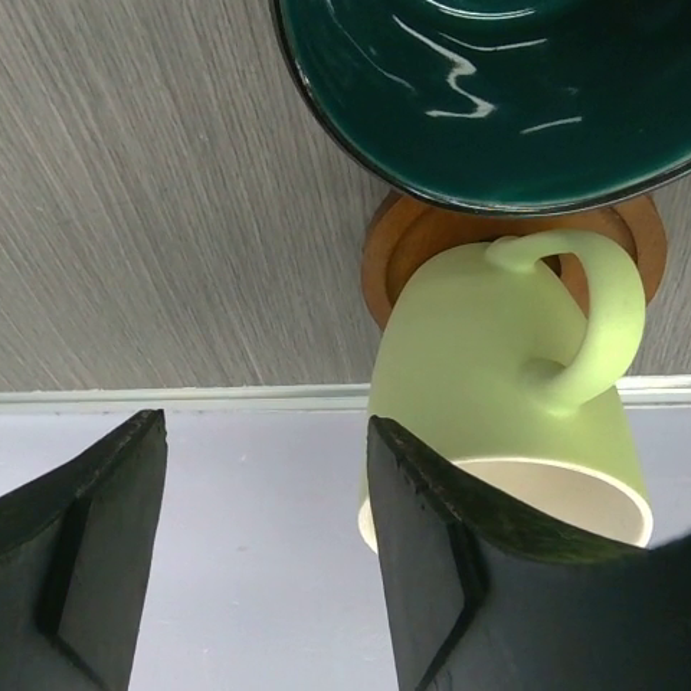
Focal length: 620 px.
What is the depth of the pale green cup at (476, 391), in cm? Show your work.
Actual size ≈ 7.1 cm
Opposite edges: (370, 395), (613, 387)
Size in the image = √((613 - 370)² + (395 - 387)²) = 243 px
Depth = focal length · actual size / size in the image = 620 · 7.1 / 243 = 18.1 cm
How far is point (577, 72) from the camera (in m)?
0.129
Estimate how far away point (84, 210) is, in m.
0.260
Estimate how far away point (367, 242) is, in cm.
23.7
